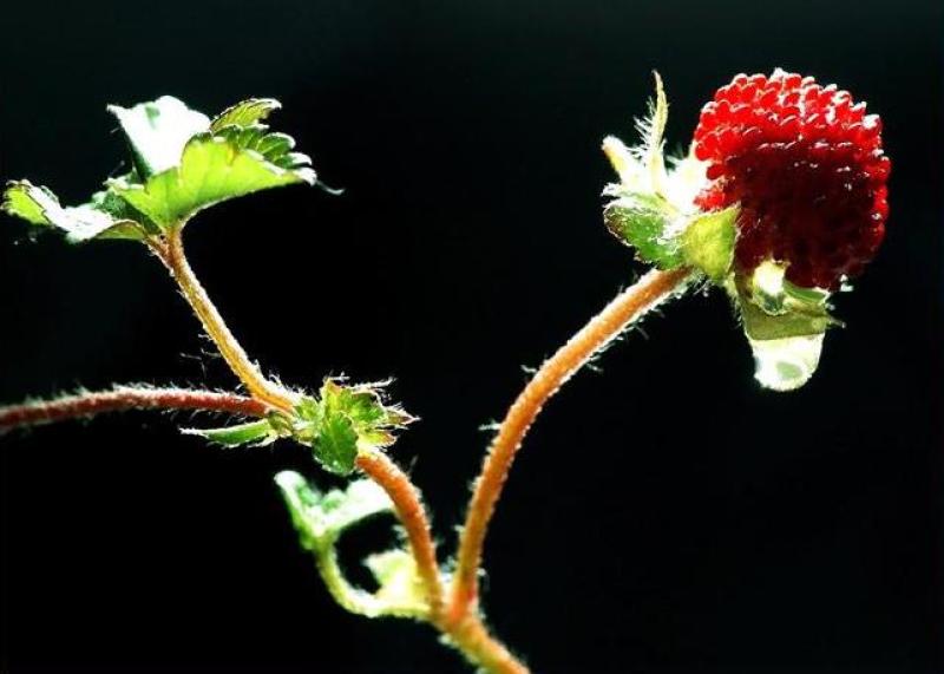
true length of the green stem section near (x=220, y=326) ... 11 mm
width of the mock strawberry fruit near (x=795, y=176) in scene ... 10 mm
spatial distance the serrated leaf near (x=209, y=178) to the green stem section near (x=220, y=326) ... 7 mm
